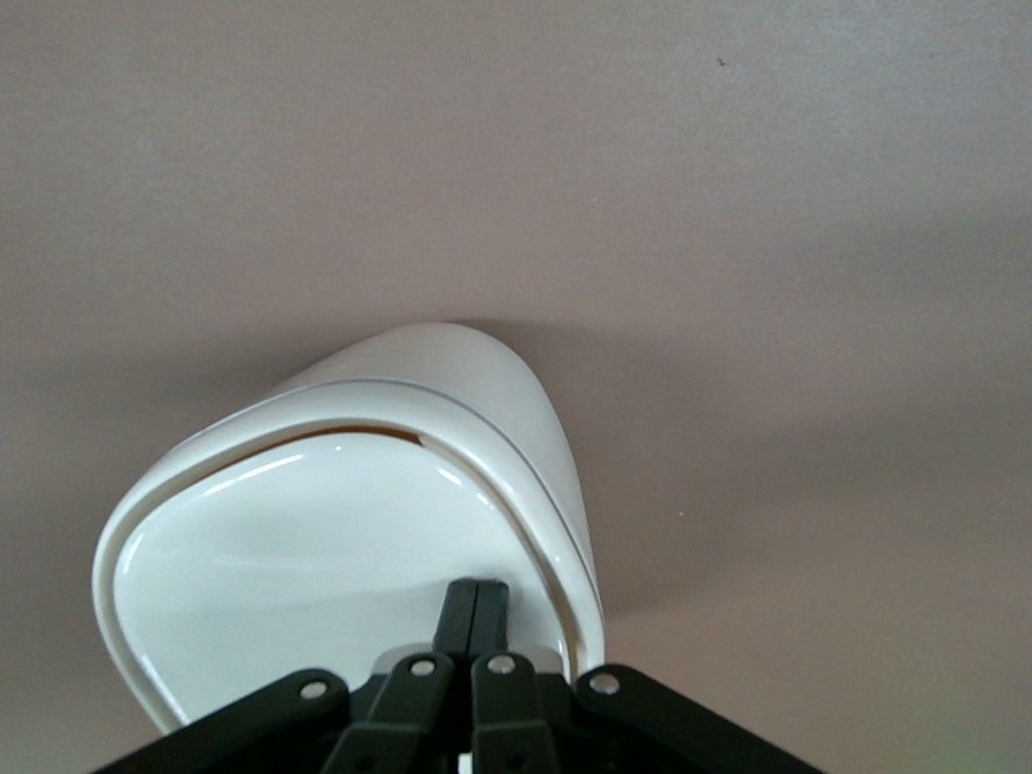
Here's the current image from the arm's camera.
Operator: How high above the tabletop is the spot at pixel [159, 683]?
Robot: It's 133 millimetres up.
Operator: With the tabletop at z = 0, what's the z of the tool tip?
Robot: I'd estimate 127 millimetres.
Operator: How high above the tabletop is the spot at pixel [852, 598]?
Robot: It's 0 millimetres up.
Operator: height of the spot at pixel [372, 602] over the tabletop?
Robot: It's 132 millimetres up.
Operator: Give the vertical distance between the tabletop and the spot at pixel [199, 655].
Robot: Its height is 133 millimetres.
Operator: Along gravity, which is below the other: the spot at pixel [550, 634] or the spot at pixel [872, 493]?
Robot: The spot at pixel [872, 493] is lower.
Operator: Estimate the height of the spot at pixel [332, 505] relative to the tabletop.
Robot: It's 135 millimetres up.
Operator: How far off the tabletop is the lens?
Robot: The camera is at 260 millimetres.
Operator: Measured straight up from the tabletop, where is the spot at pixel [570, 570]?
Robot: Its height is 131 millimetres.
